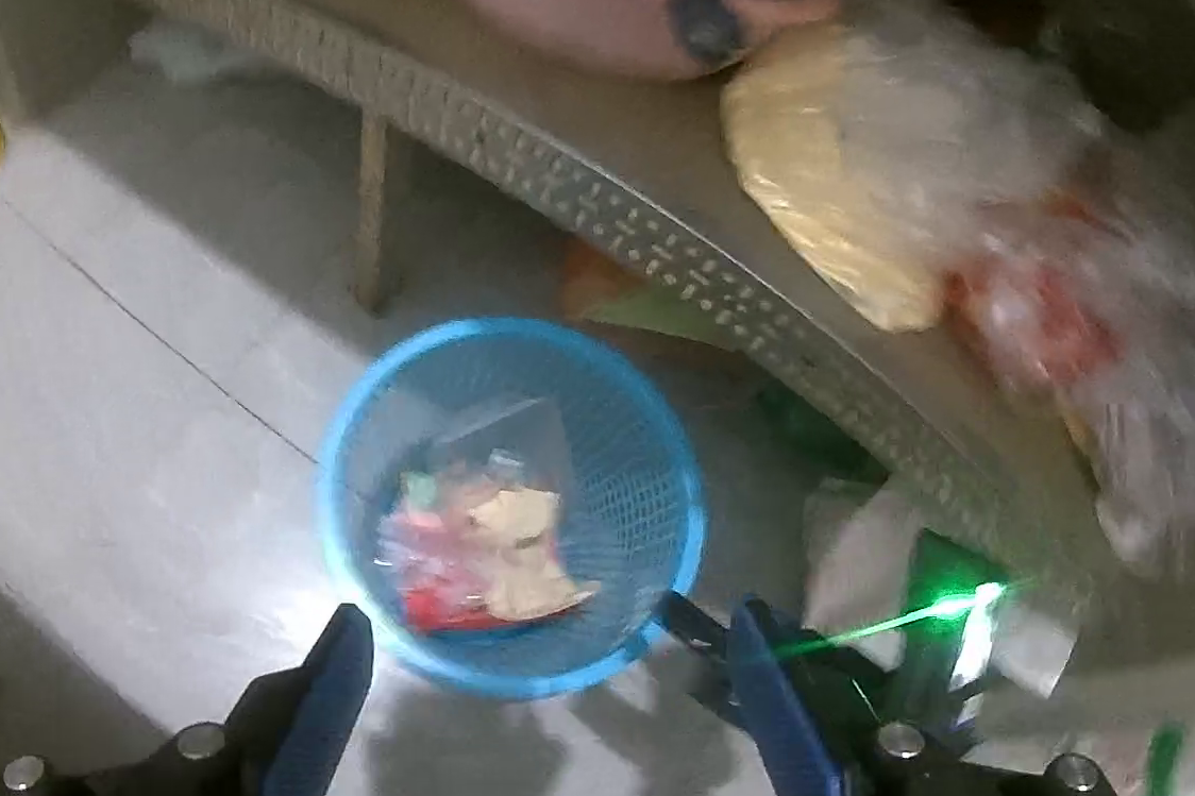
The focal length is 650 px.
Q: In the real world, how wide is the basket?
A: 9.7 inches
